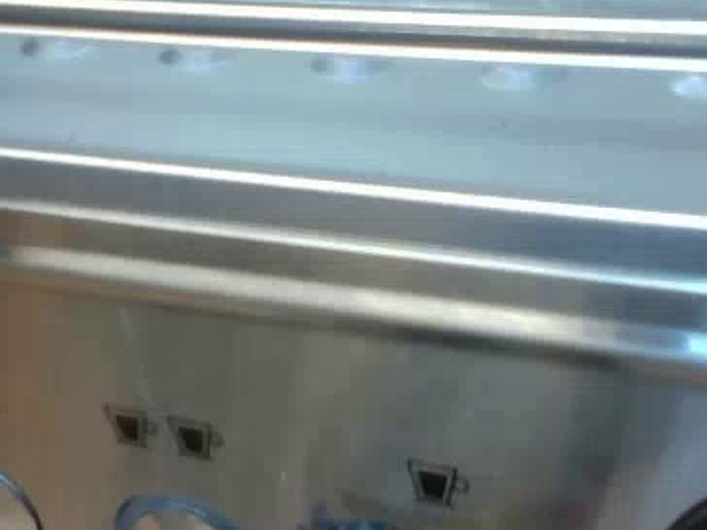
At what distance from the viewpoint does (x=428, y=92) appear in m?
0.120

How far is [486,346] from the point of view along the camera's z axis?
10.7cm

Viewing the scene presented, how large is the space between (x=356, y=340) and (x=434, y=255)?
13 mm

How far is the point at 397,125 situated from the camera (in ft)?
0.376

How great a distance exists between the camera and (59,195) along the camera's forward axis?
11.6 centimetres

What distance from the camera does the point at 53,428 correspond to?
0.437ft

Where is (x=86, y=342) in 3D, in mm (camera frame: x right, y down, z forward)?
(-28, 8, 124)

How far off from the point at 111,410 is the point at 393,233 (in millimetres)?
42

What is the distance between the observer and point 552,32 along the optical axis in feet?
0.392

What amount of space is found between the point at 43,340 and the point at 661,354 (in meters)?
0.064

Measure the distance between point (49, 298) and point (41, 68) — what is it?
27 millimetres

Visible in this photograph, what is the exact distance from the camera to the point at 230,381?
0.392 feet

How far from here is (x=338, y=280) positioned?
10.9 cm

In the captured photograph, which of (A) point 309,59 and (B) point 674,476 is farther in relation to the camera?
(A) point 309,59

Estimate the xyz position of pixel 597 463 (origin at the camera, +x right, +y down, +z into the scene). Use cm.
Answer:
(2.2, 1.8, 10.9)

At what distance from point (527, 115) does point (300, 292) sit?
0.027 metres

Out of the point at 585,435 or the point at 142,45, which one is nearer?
the point at 585,435

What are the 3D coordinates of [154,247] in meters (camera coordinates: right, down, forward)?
(-0.019, -0.002, 0.114)

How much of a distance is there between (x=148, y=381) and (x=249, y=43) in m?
0.038

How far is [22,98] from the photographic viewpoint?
0.126 meters
